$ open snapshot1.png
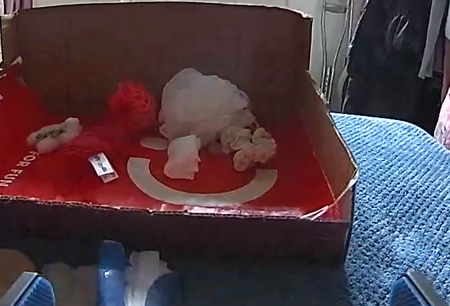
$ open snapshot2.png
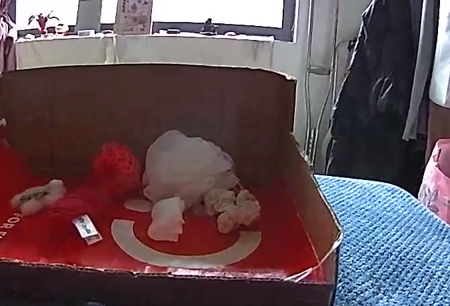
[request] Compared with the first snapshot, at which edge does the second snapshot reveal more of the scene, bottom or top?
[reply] Top.
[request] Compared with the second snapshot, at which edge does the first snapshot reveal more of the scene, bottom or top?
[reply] Bottom.
